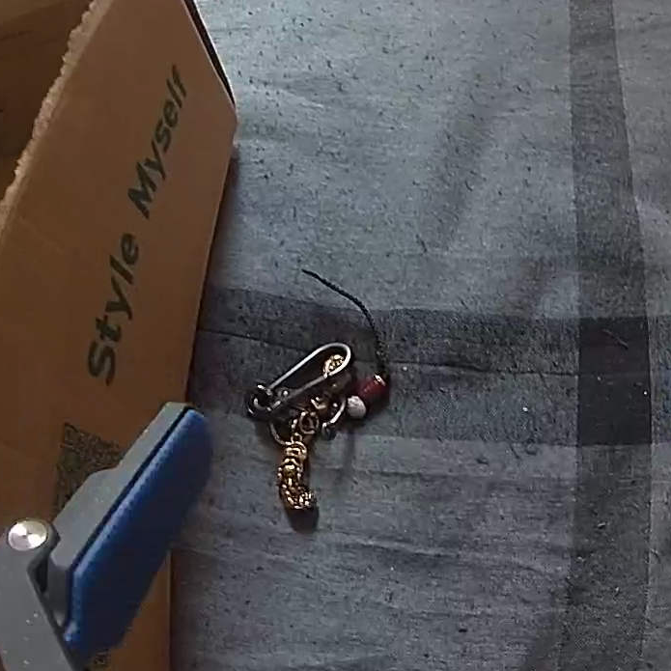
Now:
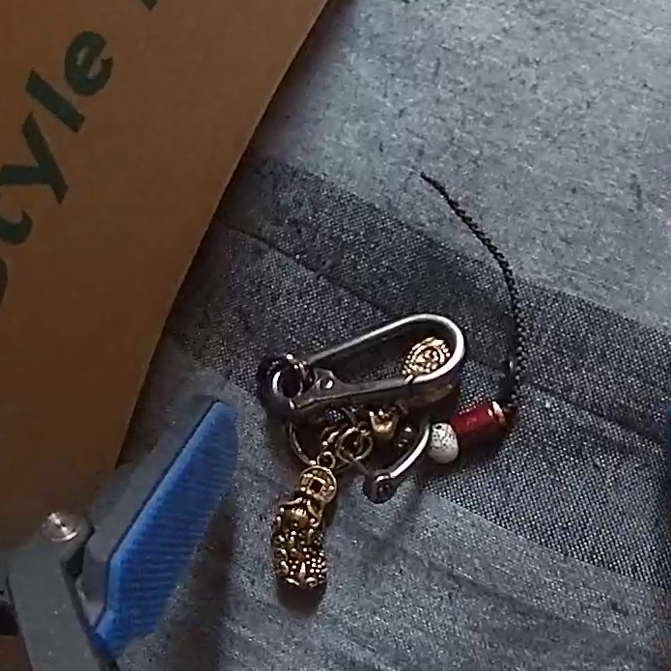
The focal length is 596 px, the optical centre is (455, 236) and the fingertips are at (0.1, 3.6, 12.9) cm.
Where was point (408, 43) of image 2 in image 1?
[274, 202]
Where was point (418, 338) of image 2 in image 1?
[326, 358]
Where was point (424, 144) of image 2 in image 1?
[299, 255]
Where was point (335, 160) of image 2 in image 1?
[253, 278]
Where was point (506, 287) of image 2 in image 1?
[365, 316]
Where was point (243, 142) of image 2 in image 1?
[201, 281]
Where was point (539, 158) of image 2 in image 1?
[365, 244]
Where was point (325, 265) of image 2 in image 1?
[265, 335]
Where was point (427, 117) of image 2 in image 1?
[296, 240]
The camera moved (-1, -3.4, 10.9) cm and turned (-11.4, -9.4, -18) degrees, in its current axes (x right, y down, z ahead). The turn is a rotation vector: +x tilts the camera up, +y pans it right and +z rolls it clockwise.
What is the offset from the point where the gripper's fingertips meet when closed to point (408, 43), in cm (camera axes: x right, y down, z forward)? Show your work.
Match in image 1: (274, 202)
Lens distortion: small
Corrected for the turn = (274, 202) rotated by (11.4, 9.4, 18) degrees = (408, 45)
Shift in y = 45 − 43 = 2 px, too small to triangulate
Depth ≈ 16.0 cm
Right of the camera ≈ -1.3 cm
Down from the camera ≈ -5.4 cm
Offset = (right, down, depth) − fingertips = (-1.3, -5.4, 16.0) − (0.1, 3.6, 12.9) = (-1.4, -9.0, 3.1) cm
Would the fingertips close on that exact spot? no
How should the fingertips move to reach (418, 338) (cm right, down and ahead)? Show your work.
Match in image 1: (326, 358)
Lens distortion: small
Corrected for the turn = (326, 358) rotated by (11.4, 9.4, 18) degrees = (414, 209)
Shift in y = 209 − 338 = -129 px
Pixels from centre = 209 − 236 = -27 px
Depth = (focal length × move down − pixels from centre × move ahead) / shift = (596 × (-3.4) − (-27) × 10.9) / (-129) = (-2026.4 − (-294.3)) / (-129) = -1732.1 / (-129) = 13.4 cm
Right of the camera = (x − centre x) × depth / focal length = (418 − 455) × 13.4 / 596 = -0.8 cm
Down from the camera = (y − centre y) × depth / focal length = (338 − 236) × 13.4 / 596 = 2.3 cm
Offset = (right, down, depth) − fingertips = (-0.8, 2.3, 13.4) − (0.1, 3.6, 12.9) = (-0.9, -1.3, 0.5) cm
Would the fingertips close on that exact spot? maybe
